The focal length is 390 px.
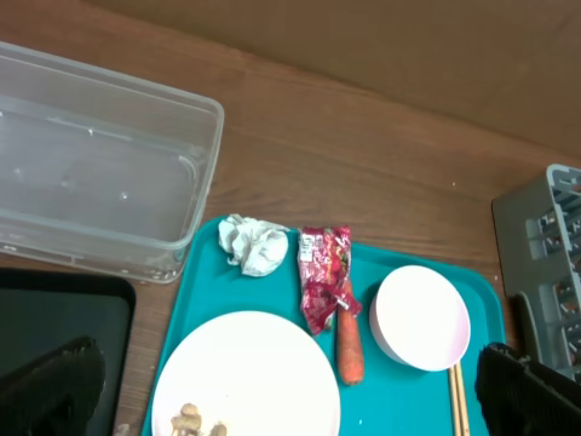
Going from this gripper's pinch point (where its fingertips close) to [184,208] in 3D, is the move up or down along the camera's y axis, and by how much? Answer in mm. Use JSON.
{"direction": "up", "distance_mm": 45}

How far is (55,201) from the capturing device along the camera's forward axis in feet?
1.468

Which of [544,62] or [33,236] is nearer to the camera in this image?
[33,236]

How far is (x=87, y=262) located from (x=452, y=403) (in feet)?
1.460

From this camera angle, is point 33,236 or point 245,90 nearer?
point 33,236

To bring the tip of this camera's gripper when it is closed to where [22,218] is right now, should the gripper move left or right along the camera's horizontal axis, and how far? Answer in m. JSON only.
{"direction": "left", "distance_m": 0.236}

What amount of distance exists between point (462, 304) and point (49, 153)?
0.530m

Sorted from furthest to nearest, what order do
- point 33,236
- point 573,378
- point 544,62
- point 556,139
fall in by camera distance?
point 556,139
point 544,62
point 573,378
point 33,236

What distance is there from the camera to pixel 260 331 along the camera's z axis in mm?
427

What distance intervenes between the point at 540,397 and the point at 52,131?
553 mm

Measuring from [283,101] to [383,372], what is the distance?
1.349ft

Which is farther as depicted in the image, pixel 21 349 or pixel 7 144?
pixel 7 144

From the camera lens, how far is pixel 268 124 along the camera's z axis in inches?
22.95

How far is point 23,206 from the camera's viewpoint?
17.21 inches

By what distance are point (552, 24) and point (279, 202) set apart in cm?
44.4

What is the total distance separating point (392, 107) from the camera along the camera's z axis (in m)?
0.668

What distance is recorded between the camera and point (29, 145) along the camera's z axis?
46.8cm

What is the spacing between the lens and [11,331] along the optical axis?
1.256 ft

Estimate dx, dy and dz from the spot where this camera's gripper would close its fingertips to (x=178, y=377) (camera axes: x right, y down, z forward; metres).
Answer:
(-0.110, 0.124, 0.293)

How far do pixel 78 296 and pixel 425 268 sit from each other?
16.59 inches

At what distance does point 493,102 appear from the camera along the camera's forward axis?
0.656m

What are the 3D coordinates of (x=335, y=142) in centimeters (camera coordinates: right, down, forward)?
(6.9, -11.5, 60.0)

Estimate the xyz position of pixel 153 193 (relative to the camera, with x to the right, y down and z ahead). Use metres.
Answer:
(-0.169, -0.030, 0.482)

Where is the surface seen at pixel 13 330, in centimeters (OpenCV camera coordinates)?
(-27.3, 11.0, 38.4)

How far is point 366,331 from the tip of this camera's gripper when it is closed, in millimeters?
402

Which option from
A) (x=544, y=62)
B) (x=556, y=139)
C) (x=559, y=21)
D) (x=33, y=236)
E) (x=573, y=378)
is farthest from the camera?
(x=556, y=139)

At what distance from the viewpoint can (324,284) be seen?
46.2 centimetres
